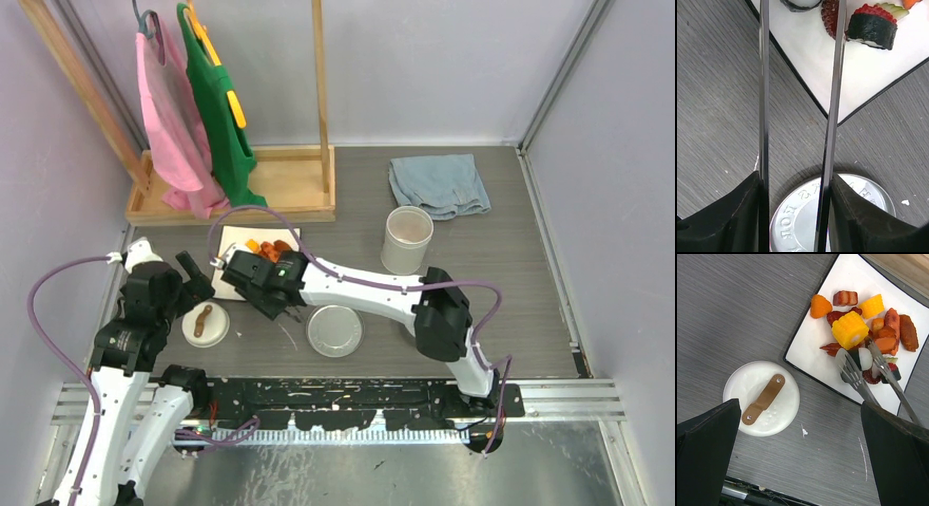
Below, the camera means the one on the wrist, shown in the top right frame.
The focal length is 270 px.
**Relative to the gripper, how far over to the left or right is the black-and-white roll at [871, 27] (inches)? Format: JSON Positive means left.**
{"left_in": -2.0}

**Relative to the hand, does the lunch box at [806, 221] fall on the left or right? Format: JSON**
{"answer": "right"}

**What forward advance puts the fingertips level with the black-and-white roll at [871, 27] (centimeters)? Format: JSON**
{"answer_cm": 9.6}

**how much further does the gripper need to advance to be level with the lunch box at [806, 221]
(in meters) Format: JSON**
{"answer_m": 0.042}

